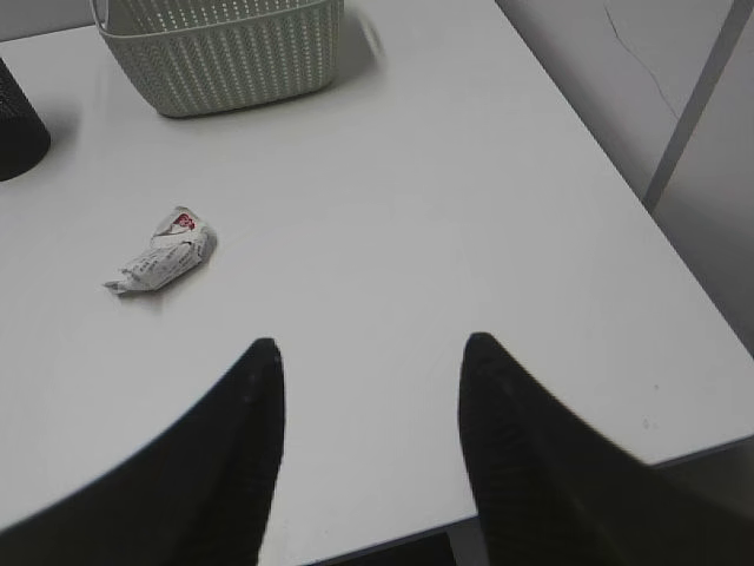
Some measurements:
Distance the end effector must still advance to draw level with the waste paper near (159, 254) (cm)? about 25.4 centimeters
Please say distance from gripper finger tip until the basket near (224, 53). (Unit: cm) about 39.6 centimeters
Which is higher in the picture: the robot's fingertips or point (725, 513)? the robot's fingertips
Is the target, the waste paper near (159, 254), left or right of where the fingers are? left
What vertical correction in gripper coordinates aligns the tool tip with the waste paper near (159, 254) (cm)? down by 8.1 centimeters
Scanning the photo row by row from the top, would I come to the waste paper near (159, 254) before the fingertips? yes
